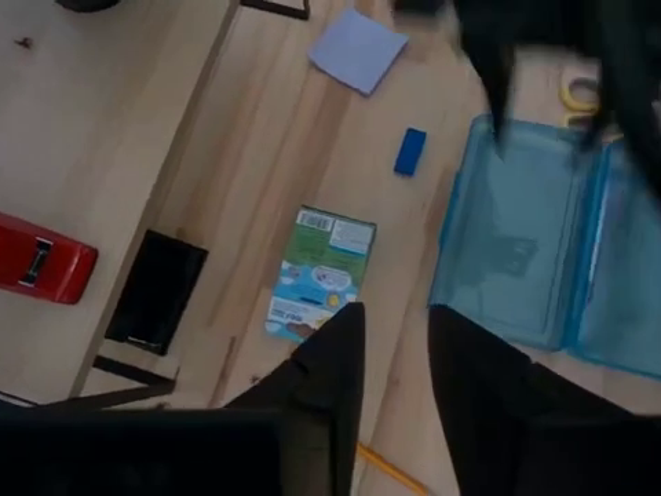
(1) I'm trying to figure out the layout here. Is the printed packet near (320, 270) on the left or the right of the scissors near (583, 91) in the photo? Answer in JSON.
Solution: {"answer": "left"}
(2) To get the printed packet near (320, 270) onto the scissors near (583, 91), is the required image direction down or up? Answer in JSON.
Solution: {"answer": "up"}
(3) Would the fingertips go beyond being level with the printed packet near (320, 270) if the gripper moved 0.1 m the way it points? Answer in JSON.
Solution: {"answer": false}
